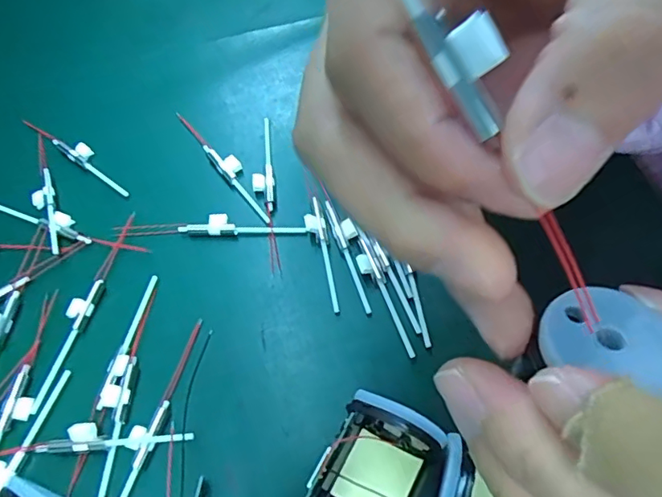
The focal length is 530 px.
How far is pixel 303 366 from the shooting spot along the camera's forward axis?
8.62 inches

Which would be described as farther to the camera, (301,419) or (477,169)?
(301,419)

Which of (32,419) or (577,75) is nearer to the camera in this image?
(577,75)

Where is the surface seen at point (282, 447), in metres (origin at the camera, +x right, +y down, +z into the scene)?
(-0.019, 0.076, 0.203)

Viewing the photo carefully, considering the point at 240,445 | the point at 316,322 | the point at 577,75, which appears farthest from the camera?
the point at 316,322

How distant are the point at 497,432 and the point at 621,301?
0.033m

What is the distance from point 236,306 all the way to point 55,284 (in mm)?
85

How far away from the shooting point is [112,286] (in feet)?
0.789

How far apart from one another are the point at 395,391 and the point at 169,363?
93 mm

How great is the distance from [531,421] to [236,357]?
151 mm

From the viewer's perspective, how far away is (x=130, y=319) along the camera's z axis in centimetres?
23.4

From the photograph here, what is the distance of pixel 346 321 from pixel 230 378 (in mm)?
53

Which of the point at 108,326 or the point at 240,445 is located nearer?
the point at 240,445

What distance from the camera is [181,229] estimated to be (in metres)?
0.252

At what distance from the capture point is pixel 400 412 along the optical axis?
19.1 cm

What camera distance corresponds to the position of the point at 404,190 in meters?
0.097

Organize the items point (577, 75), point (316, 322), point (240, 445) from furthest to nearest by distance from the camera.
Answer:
point (316, 322)
point (240, 445)
point (577, 75)

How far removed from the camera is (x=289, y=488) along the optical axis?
196 millimetres

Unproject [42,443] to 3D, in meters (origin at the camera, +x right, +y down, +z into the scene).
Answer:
(-0.111, 0.075, 0.205)

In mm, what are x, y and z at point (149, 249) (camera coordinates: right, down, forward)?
(-85, 1, 250)

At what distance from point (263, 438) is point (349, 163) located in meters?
0.140

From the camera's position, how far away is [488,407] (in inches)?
3.69

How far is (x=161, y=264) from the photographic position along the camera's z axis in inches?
9.71
